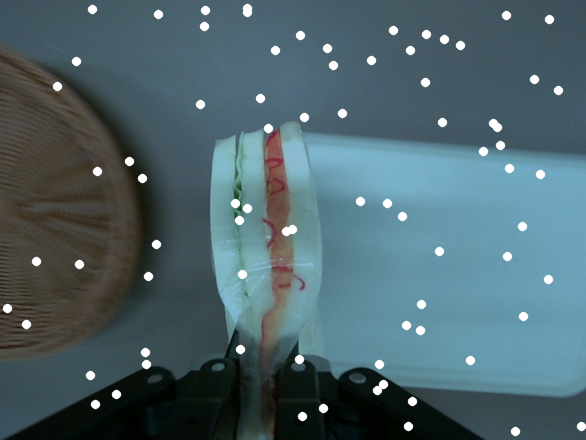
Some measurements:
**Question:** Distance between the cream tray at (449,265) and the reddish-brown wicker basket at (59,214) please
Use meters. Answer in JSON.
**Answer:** {"result_m": 0.401}

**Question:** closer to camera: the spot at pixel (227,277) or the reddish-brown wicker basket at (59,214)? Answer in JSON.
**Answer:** {"result": "spot at pixel (227,277)"}

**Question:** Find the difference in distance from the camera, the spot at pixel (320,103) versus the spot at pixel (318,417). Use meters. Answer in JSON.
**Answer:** {"result_m": 0.251}

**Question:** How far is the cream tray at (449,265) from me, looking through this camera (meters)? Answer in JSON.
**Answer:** {"result_m": 0.374}

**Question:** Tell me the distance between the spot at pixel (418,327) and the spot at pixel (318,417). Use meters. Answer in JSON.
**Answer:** {"result_m": 0.340}

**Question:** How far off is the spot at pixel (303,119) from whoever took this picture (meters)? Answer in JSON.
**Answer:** {"result_m": 0.341}

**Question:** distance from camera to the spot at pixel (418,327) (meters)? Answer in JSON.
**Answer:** {"result_m": 0.393}

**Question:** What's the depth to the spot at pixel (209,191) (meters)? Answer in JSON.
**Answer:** {"result_m": 0.359}

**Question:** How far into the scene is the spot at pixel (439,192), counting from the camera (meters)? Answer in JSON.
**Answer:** {"result_m": 0.355}

